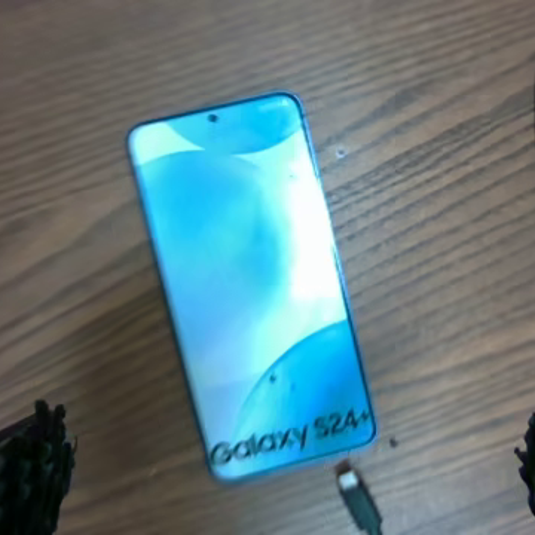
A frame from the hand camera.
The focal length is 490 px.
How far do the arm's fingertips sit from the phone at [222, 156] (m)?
Roughly 0.137 m.

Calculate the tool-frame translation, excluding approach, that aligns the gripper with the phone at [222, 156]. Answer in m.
0.033 m left, 0.025 m up.

